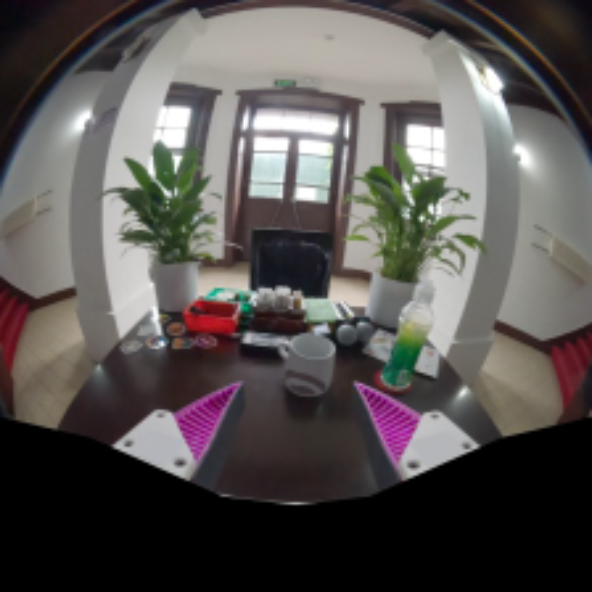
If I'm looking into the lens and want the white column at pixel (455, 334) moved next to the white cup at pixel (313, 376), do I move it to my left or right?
right
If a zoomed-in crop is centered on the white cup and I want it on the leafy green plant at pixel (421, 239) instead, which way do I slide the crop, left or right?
right
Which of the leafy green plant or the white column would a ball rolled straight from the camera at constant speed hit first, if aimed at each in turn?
the leafy green plant
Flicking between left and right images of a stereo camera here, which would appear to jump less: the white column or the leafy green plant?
the white column
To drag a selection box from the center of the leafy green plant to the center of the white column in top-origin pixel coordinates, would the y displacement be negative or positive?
positive
